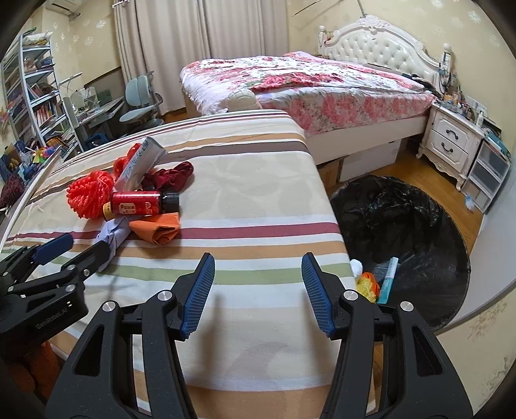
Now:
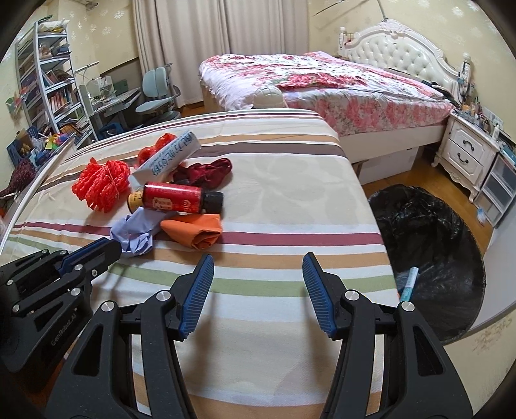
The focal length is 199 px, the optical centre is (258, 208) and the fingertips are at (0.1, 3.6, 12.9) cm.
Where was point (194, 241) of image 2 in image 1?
[154, 237]
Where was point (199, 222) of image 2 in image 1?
[160, 220]
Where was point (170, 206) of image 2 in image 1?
[134, 210]
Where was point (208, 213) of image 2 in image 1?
[167, 213]
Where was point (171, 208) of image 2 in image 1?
[135, 211]
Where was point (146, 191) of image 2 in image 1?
[113, 198]
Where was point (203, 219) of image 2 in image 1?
[164, 217]
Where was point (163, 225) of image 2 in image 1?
[131, 225]
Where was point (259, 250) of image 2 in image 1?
[213, 243]
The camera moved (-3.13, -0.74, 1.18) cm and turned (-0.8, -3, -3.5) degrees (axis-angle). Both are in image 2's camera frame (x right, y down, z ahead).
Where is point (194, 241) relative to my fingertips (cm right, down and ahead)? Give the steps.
Same point in image 1: (154, 237)
Lens distortion: too large to triangulate
Depth by eye ≈ 13.9 cm
Right of the camera ≈ -4.7 cm
Down from the camera ≈ 2.4 cm
Offset = (right, down, depth) - fingertips = (-4.7, 2.4, 13.9) - (0.1, 3.6, 12.9) = (-4.8, -1.2, 1.0) cm
If I closed now, would that point be between the fingertips? maybe
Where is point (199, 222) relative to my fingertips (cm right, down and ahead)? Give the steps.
Same point in image 1: (160, 220)
Lens distortion: too large to triangulate
Depth by eye ≈ 15.5 cm
Right of the camera ≈ -4.8 cm
Down from the camera ≈ 1.1 cm
Offset = (right, down, depth) - fingertips = (-4.8, 1.1, 15.5) - (0.1, 3.6, 12.9) = (-4.9, -2.5, 2.6) cm
If I closed now, would that point be between the fingertips? no
